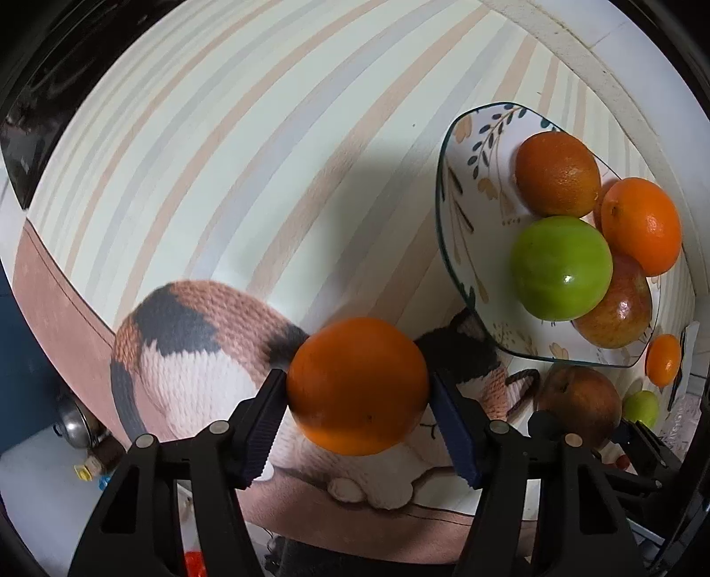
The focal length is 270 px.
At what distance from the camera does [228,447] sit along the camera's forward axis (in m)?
0.065

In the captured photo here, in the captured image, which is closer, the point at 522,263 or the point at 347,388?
the point at 347,388

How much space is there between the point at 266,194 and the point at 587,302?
0.178 m

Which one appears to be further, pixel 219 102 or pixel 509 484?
pixel 219 102

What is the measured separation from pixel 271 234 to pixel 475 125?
0.131 m

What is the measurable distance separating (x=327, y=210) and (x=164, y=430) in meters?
0.178

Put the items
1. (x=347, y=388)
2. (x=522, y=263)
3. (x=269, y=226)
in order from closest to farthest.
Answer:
1. (x=347, y=388)
2. (x=522, y=263)
3. (x=269, y=226)

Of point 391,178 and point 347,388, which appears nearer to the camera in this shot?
point 347,388

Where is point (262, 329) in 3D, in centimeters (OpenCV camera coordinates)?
(-5.1, 1.5, 13.9)

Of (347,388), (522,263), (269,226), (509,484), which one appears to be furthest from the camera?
(269,226)

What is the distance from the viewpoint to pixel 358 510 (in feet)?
0.492

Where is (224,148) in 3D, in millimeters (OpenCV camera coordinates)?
(-80, -92, 131)

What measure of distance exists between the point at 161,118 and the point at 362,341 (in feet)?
0.670

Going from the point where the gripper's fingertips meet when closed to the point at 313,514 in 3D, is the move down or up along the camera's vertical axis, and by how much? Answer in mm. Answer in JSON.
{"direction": "down", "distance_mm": 115}

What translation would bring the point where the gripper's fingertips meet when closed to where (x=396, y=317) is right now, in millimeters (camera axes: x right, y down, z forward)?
(21, -26, 16)

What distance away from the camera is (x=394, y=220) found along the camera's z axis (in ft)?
0.471

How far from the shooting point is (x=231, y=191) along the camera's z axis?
0.133 meters

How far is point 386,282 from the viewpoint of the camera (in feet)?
0.475

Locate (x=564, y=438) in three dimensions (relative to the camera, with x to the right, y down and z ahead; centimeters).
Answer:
(6.7, 4.4, 6.0)

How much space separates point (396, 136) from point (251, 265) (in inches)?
4.47

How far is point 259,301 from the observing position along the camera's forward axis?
0.139m

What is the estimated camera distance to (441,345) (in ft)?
0.491

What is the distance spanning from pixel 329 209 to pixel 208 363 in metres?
0.110

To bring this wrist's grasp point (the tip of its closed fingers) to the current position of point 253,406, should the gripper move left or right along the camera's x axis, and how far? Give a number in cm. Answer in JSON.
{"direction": "left", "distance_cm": 3.6}

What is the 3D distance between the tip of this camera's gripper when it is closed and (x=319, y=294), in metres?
0.044

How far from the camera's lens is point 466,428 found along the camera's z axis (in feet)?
0.236

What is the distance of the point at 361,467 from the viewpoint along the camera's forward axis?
0.149 metres
